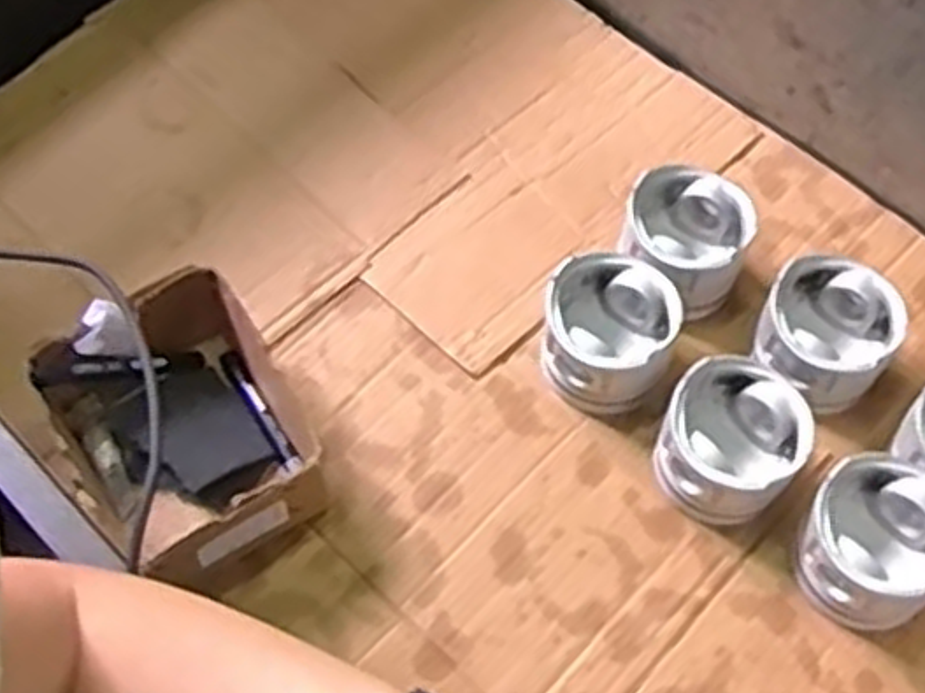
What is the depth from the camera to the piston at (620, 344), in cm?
90.6
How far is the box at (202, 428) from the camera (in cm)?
85.9
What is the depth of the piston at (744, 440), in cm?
85.8
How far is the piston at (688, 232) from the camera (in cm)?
95.0
